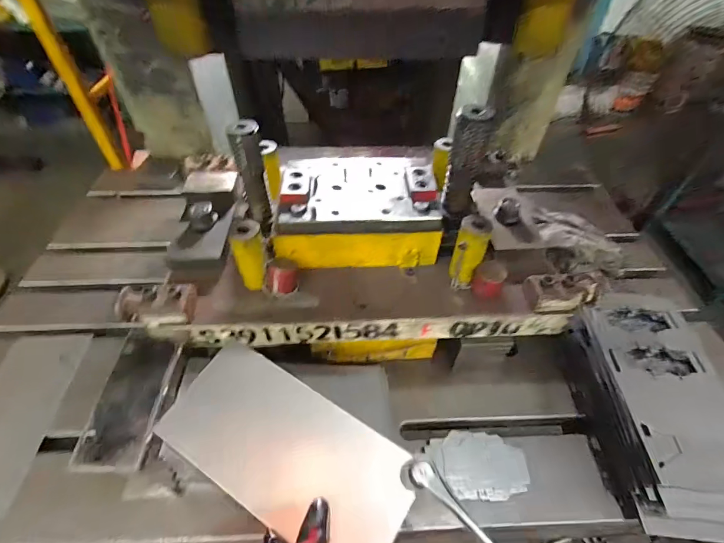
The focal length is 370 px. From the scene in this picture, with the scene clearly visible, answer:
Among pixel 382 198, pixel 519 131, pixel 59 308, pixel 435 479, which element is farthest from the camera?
pixel 519 131

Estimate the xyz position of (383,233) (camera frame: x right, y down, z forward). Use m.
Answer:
(0.030, -0.053, 0.520)

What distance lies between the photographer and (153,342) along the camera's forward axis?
479 millimetres

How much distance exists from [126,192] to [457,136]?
2.734 ft

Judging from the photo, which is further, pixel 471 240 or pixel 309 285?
pixel 309 285

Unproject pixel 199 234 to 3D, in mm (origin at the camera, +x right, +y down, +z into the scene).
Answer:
(-252, -58, 576)

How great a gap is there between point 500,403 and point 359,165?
430 millimetres

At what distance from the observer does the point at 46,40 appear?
0.87m

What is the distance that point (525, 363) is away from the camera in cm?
58.8

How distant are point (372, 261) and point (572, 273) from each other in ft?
1.37

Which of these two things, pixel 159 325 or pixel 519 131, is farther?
pixel 519 131

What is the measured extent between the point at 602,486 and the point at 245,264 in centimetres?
55.0

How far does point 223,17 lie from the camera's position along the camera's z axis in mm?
319

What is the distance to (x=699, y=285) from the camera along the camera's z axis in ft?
7.08

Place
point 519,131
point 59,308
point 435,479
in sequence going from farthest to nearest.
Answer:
point 519,131 > point 59,308 > point 435,479

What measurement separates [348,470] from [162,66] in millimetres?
902

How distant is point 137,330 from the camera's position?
472 mm

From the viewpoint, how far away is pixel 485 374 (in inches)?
23.37

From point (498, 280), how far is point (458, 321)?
7.7cm

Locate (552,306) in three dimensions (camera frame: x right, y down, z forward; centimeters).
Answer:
(24.7, 4.5, 48.0)

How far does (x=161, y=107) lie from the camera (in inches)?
33.95

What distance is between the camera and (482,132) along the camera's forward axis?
475 mm

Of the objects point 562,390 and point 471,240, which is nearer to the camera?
point 471,240
